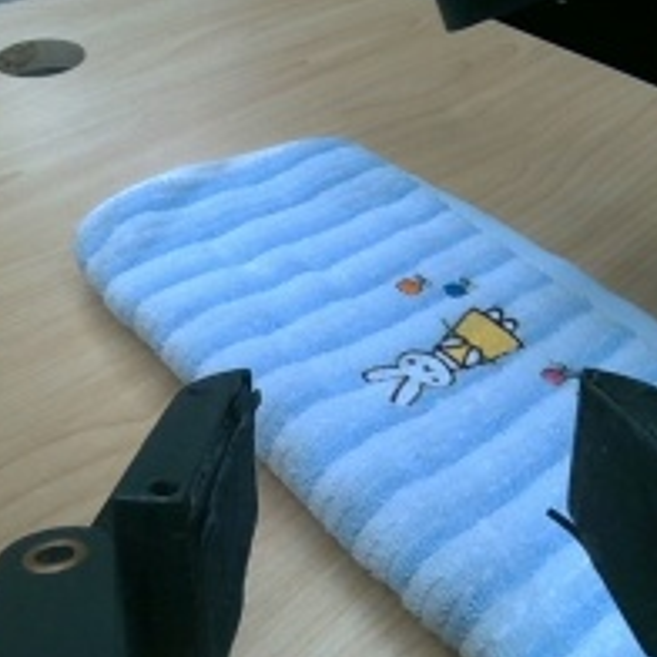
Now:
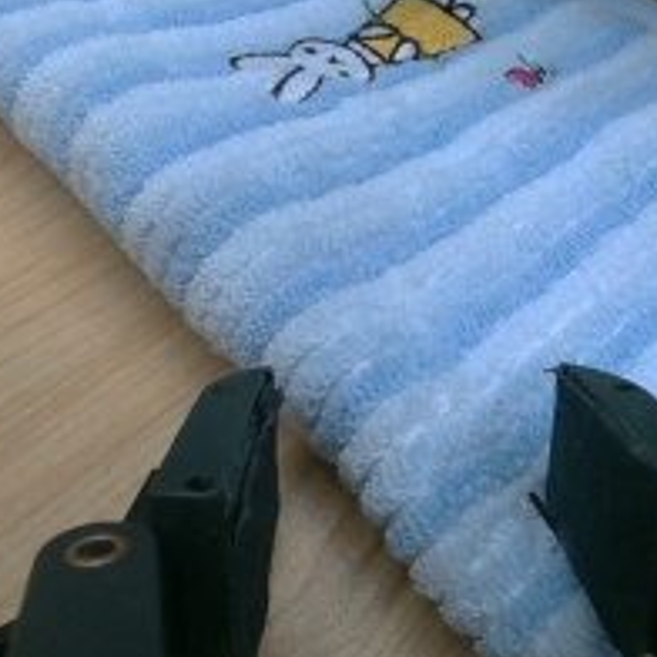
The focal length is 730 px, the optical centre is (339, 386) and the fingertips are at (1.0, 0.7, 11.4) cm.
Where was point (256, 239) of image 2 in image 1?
[397, 507]
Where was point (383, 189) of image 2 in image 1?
[469, 465]
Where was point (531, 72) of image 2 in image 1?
[558, 370]
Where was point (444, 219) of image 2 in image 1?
[509, 485]
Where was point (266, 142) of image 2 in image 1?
[395, 438]
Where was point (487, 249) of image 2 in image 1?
[539, 507]
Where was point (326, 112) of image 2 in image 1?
[427, 412]
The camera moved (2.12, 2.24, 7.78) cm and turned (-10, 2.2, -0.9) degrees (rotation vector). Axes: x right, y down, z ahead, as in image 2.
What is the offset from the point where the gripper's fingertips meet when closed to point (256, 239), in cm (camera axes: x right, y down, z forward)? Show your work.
Same point in image 1: (397, 507)
Lens distortion: small
With the camera's turn undone = (397, 507) rotated by (10, -2.2, 0.9) degrees = (367, 379)
Shift in y = 379 - 239 = 140 px
Pixels from centre = 379 - 386 = -7 px
Depth = (focal length * move down - pixels from centre * move ahead) / shift = (730 * 2.24 - (-7) * 7.78) / 140 = (1635.2 - (-54.46)) / 140 = 1689.66 / 140 = 12.1 cm
Right of the camera = (x - centre x) * depth / focal length = (256 - 339) * 12.1 / 730 = -1.4 cm
Down from the camera = (y - centre y) * depth / focal length = (239 - 386) * 12.1 / 730 = -2.4 cm
Offset = (right, down, depth) - fingertips = (-1.4, -2.4, 12.1) - (1.0, 0.7, 11.4) = (-2.4, -3.1, 0.7) cm
Is that point where the fingertips would close? no
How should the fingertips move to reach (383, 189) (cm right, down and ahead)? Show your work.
Same point in image 1: (469, 465)
Lens distortion: small
With the camera's turn undone = (469, 465) rotated by (10, -2.2, 0.9) degrees = (440, 339)
Shift in y = 339 - 189 = 150 px
Pixels from centre = 339 - 386 = -47 px
Depth = (focal length * move down - pixels from centre * move ahead) / shift = (730 * 2.24 - (-47) * 7.78) / 150 = (1635.2 - (-365.66)) / 150 = 2000.86 / 150 = 13.3 cm
Right of the camera = (x - centre x) * depth / focal length = (383 - 339) * 13.3 / 730 = 0.8 cm
Down from the camera = (y - centre y) * depth / focal length = (189 - 386) * 13.3 / 730 = -3.6 cm
Offset = (right, down, depth) - fingertips = (0.8, -3.6, 13.3) - (1.0, 0.7, 11.4) = (-0.2, -4.3, 1.9) cm
Is that point where the fingertips would close? no
